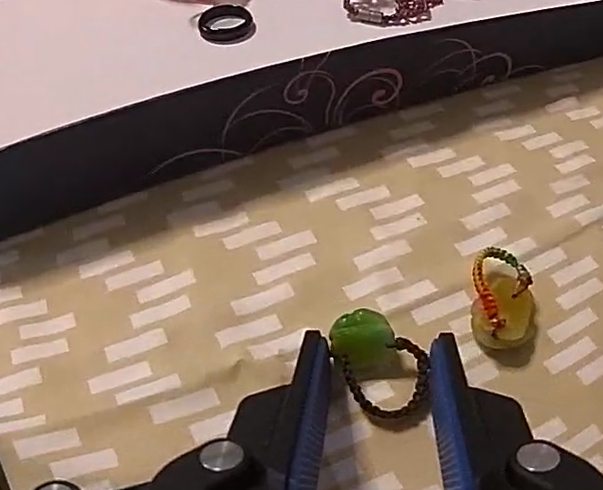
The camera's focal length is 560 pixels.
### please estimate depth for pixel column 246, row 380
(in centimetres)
12.9 centimeters, roughly.

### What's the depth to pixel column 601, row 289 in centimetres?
Its depth is about 14.2 centimeters.

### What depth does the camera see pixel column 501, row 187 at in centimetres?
16.6 centimeters, roughly.

